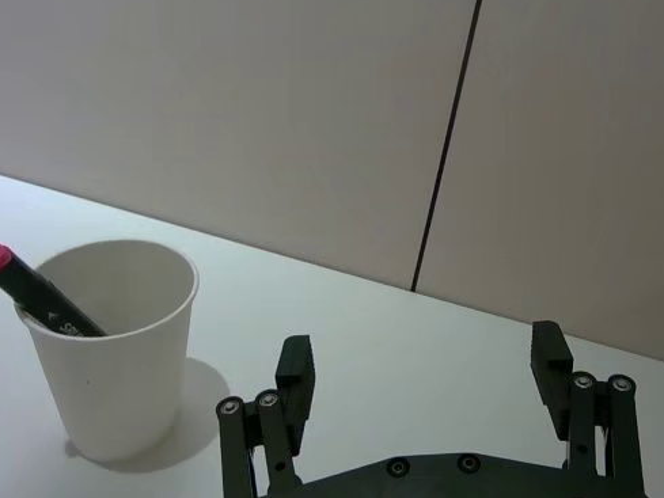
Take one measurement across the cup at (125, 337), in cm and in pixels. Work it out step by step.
Actual size ≈ 12.6 cm
Opposite edges: (88, 244), (164, 433)
Size in the image = √((164 − 88)² + (433 − 244)²) = 204 px
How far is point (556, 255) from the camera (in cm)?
47.3
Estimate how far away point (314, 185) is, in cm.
49.7
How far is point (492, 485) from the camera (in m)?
0.11
